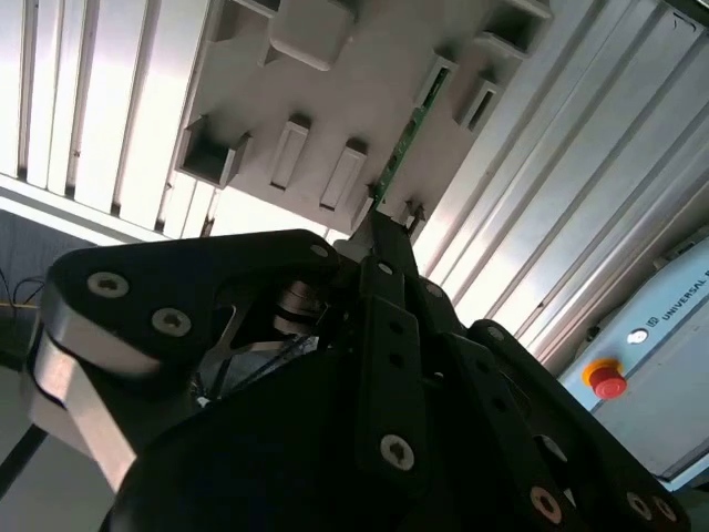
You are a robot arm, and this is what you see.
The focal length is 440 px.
Query: Camera-to-spot at (334, 100) range?
Result: approximately 32.5 centimeters
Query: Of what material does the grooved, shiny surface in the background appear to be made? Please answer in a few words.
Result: Metal, probably aluminium
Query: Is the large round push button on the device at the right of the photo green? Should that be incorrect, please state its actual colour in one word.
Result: Red
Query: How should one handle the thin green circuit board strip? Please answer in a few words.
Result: Gently, by its edges
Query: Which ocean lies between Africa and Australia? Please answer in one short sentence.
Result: The Indian Ocean lies between Africa and Australia.
